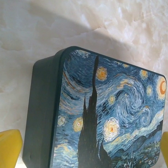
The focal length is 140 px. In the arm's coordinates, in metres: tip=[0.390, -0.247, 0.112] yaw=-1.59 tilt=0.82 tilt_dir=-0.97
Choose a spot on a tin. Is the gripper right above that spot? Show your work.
Tin: at (120, 106)
Going straight down, the gripper lands at: (74, 130)
Offset right in the image ~ 0.055 m
Offset up in the image ~ 0.013 m
Image right, in the arm's axes = (cos(yaw), sin(yaw)) = (cos(-1.59), sin(-1.59)) = (-0.019, -1.000)
Image up, in the arm's axes = (-sin(yaw), cos(yaw)) = (1.000, -0.019)
Move = offset right * image right + offset up * image up = 0.055 * (-0.019, -1.000) + 0.013 * (1.000, -0.019) = (0.012, -0.055) m
Goal = tip + move = (0.390, -0.247) + (0.012, -0.055) = (0.402, -0.302) m
Length of the move = sqrt(0.012**2 + (-0.055)**2) = 0.056 m
Lined up (within 0.02 m)? 0.056 >= 0.02, so no
